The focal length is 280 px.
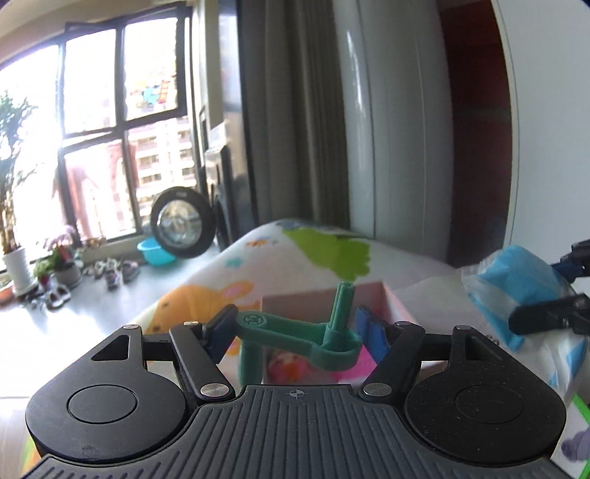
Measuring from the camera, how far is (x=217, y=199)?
1445mm

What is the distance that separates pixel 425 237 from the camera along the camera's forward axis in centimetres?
70.6

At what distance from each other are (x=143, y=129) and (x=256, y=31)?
6.096 ft

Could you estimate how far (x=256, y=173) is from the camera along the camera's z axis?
2.868 ft

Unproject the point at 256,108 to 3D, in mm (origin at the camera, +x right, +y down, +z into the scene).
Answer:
(-128, -424, 794)

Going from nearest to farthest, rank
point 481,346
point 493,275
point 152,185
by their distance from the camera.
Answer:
point 481,346 < point 493,275 < point 152,185

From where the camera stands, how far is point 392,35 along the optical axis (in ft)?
1.72

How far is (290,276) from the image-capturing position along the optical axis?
55.3 centimetres

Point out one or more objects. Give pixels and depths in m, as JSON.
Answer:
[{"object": "open pink box", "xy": [295, 300], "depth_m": 0.396}, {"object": "green plastic crank", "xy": [291, 335], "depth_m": 0.138}]

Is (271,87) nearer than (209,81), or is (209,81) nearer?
(271,87)

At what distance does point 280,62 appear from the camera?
733 millimetres

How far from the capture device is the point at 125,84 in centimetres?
181.7

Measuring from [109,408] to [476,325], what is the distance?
0.48 metres

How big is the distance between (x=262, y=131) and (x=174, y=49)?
1957 millimetres

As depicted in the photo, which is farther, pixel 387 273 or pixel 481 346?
pixel 387 273

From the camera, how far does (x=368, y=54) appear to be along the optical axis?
1.896 feet

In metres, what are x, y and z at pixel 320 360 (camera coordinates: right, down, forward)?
(0.012, 0.057, 0.125)

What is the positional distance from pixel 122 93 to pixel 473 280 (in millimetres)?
2720
